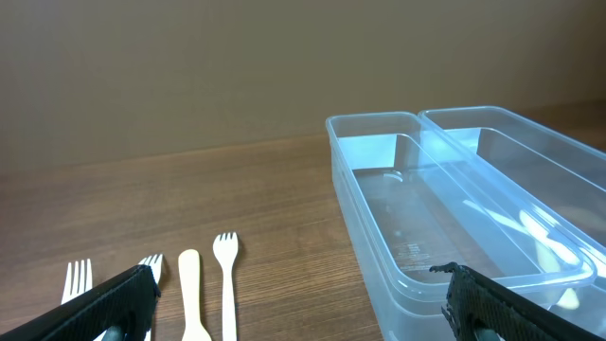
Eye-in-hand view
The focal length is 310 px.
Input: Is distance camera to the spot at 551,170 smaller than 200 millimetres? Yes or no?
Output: No.
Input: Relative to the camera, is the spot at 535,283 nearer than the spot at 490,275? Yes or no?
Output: Yes.
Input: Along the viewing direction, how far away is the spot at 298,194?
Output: 452 millimetres.
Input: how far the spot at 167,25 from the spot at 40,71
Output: 213 millimetres.
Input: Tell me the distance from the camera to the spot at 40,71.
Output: 483 millimetres.
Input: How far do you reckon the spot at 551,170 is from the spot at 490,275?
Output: 169 millimetres.
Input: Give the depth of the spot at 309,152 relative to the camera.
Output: 576 millimetres.
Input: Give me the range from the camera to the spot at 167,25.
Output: 490 millimetres.
